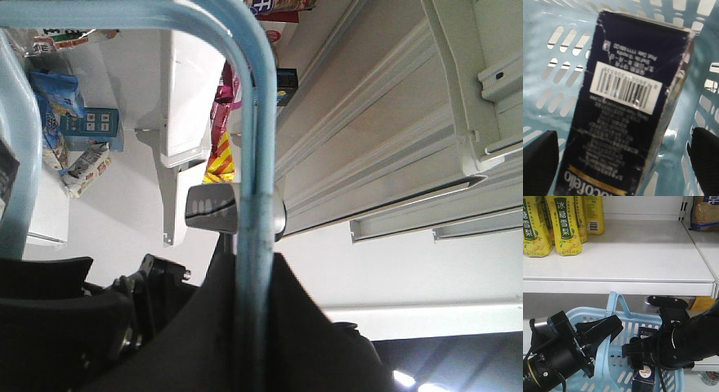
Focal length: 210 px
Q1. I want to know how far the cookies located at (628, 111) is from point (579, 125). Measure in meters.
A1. around 0.027 metres

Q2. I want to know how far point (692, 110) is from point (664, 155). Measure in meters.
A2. around 0.065 metres

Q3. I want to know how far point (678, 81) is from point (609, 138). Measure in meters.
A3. around 0.042 metres

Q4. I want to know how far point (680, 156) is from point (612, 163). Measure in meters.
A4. around 0.175 metres

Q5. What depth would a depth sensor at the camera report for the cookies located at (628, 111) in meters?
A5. around 0.099 metres

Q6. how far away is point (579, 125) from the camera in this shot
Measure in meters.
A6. around 0.107 metres

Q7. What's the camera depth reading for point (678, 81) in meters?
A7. around 0.096 metres

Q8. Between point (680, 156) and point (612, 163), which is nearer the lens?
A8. point (612, 163)

